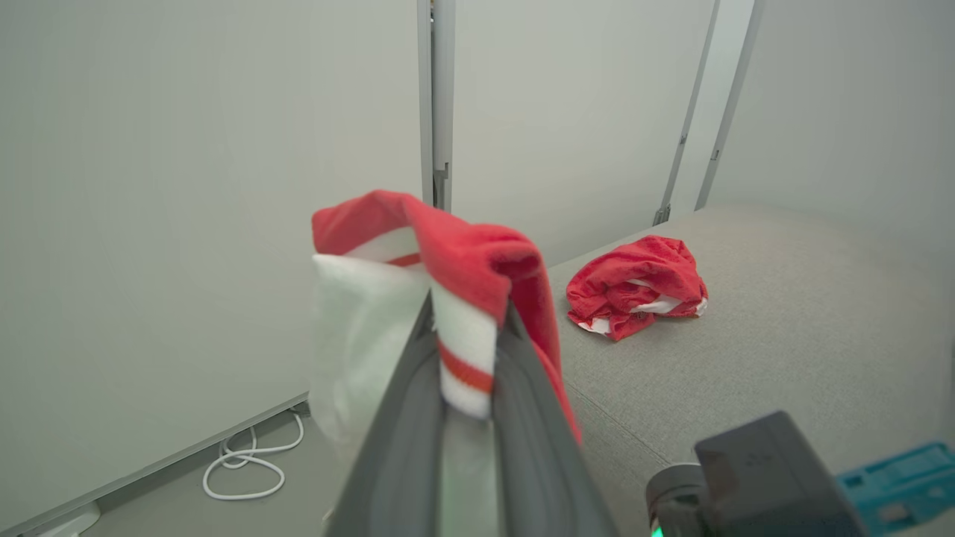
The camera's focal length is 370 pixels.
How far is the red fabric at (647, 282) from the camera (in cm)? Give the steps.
True size ≈ 16.3 cm
Opposite edges: (570, 307), (695, 268)
Size in the image = √((695 - 570)² + (307 - 268)²) = 131 px
Distance from the camera = focal length · true size / size in the image = 370 · 16.3 / 131 = 46.0 cm
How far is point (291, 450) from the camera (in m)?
0.710
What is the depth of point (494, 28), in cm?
69.6
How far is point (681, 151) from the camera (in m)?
1.350
